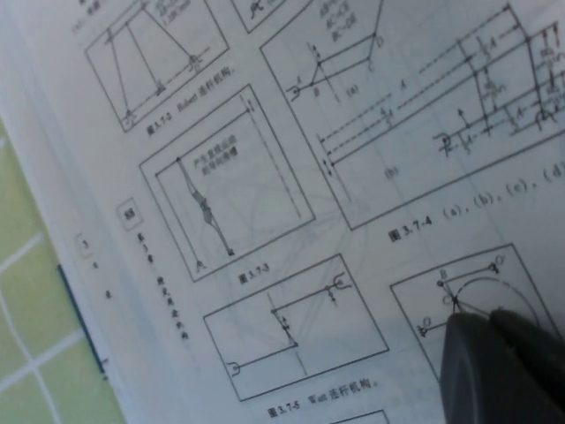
1. Where along the depth axis is the point at x=143, y=109, counting from the camera in mm? Use a full sentence.
The point at x=143, y=109 sits 166 mm from the camera.
2. For this image, is the camera closer to the point at x=18, y=88 or not, when compared with the point at x=346, y=20?
No.
3. what depth is the point at x=463, y=99 at
(Unit: mm) Use a full sentence.
Seen from the camera, the point at x=463, y=99 lies at a depth of 120 mm.
4. Please report the distance between the lens and the point at x=86, y=116. (Unit: mm) Use a full sentence.
From the lens, the point at x=86, y=116 is about 178 mm away.
